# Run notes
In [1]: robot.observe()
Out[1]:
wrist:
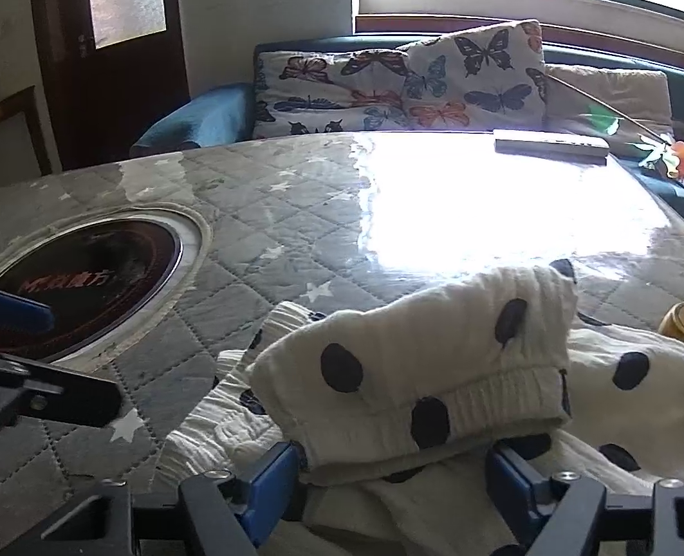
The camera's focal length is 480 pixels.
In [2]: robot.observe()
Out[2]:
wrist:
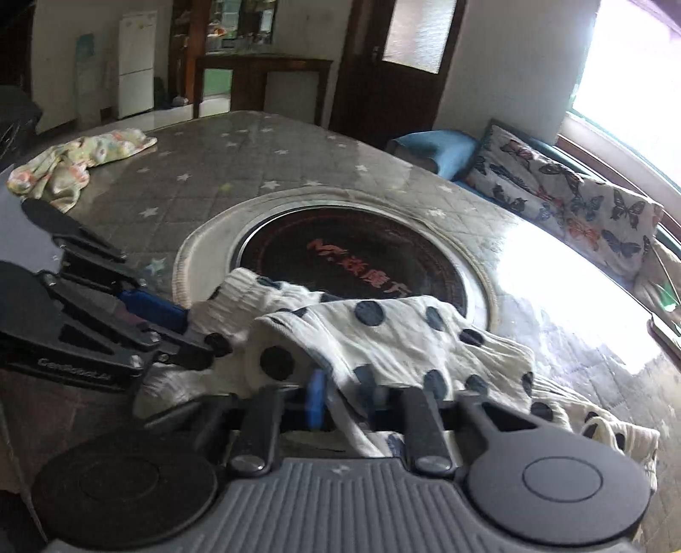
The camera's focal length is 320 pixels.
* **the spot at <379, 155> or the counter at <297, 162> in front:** counter at <297, 162>
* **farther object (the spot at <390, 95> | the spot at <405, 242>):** spot at <390, 95>
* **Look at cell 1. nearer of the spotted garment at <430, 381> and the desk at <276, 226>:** spotted garment
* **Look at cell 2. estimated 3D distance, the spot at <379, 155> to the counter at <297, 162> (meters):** 0.18
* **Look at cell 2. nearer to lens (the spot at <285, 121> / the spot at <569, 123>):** spot at <285, 121>
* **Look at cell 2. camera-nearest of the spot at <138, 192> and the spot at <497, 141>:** spot at <138, 192>
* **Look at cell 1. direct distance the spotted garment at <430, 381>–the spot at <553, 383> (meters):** 0.04
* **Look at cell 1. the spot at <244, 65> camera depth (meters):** 2.02
